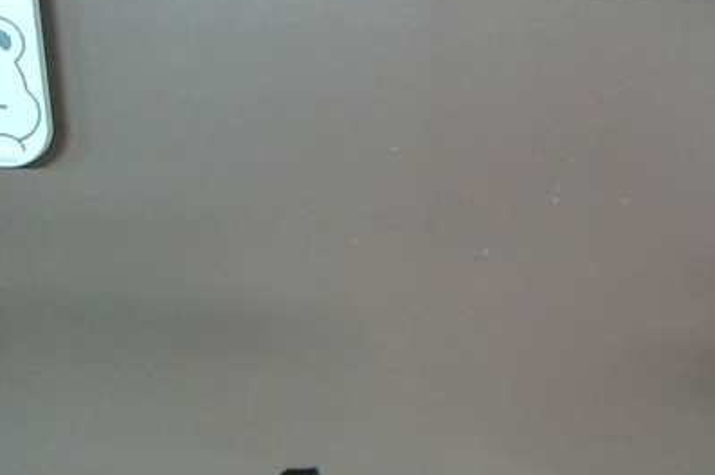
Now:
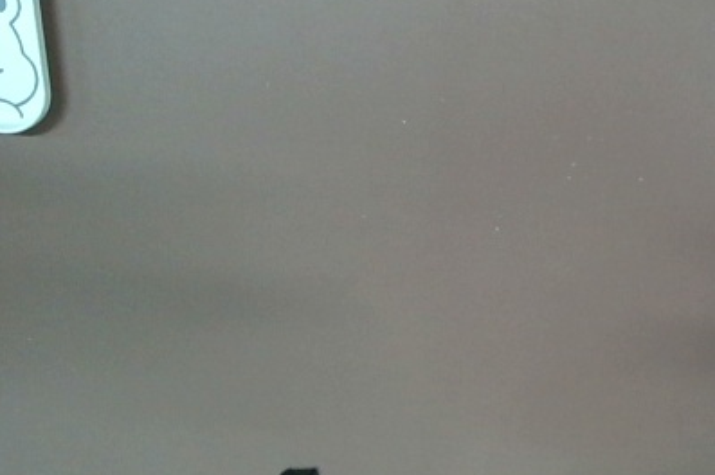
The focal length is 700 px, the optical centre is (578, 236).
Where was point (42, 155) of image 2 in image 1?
[43, 188]
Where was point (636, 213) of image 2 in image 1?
[621, 233]
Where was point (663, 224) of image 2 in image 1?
[647, 243]
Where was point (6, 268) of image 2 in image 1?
[6, 298]
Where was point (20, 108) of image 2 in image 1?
[23, 142]
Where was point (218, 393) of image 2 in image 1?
[214, 418]
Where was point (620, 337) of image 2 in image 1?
[608, 355]
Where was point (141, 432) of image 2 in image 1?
[137, 459]
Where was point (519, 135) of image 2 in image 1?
[505, 160]
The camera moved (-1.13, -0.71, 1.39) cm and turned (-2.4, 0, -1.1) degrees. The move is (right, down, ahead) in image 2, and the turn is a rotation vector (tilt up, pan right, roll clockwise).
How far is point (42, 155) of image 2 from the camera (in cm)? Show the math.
Match in image 1: (43, 188)
Lens distortion: too large to triangulate
Depth by eye ≈ 52.8 cm
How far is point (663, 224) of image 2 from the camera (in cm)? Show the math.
Match in image 1: (647, 243)
Lens distortion: small
Corrected for the turn = (647, 243) rotated by (2.4, 0, 1.1) degrees = (647, 215)
Disparity in x = 647 − 663 = -16 px
Pixels from centre = 647 − 578 = 69 px
Depth = (focal length × move right − pixels from centre × move ahead) ÷ disparity = (700 × (-1.13) − 69 × 1.39) ÷ (-16) = (-791 − 95.91) ÷ (-16) = -886.91 ÷ (-16) = 55.4 cm
